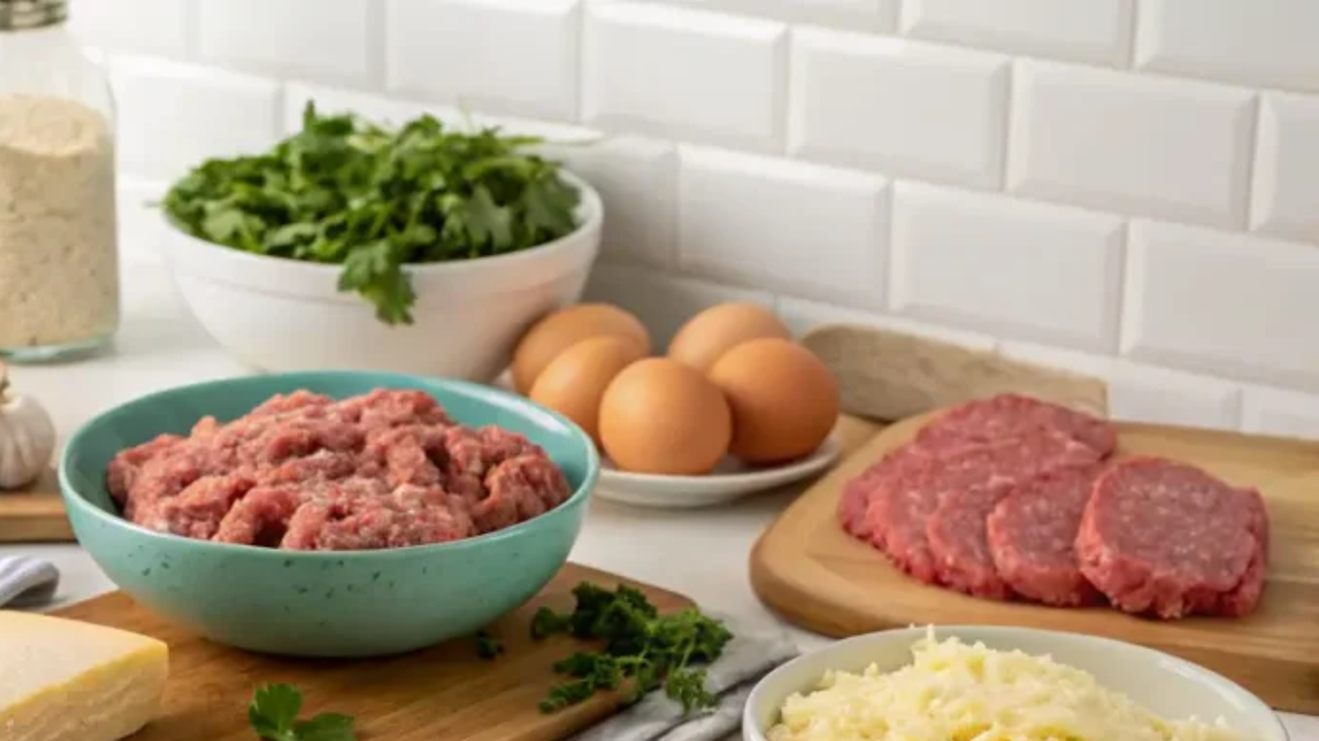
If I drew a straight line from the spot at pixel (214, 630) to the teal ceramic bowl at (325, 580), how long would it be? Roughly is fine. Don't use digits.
Six centimetres
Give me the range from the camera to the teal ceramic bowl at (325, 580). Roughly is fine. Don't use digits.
One hundred thirty-one centimetres
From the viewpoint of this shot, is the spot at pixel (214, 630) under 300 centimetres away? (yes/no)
Yes
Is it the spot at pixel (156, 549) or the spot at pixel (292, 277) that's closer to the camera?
The spot at pixel (156, 549)
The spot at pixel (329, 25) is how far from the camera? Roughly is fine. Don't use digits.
One hundred seventy-eight centimetres
